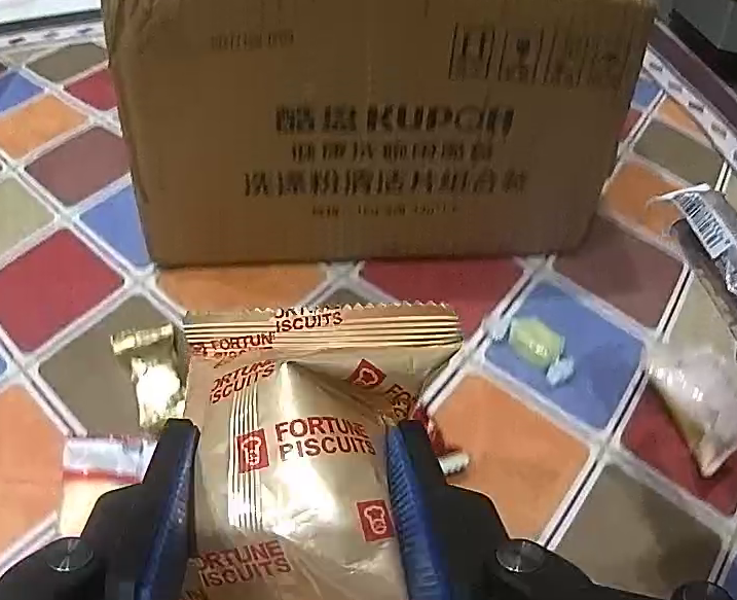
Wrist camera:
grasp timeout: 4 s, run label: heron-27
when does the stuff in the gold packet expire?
Can't tell from the photo
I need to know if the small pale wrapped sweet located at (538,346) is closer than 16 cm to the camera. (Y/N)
N
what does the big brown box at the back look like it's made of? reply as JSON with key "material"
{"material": "cardboard"}
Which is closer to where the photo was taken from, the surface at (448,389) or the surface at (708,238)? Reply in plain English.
The surface at (708,238).
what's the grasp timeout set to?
The grasp timeout is 4 s.
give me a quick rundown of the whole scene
A gripper with blue-lined jaws has a gold Fortune Piscuits packet between its fingers, over a colourful diamond-patterned surface. A large brown box with Chinese text stands behind it. Smaller wrapped items, including a yellow-green sweet, are scattered on both sides.
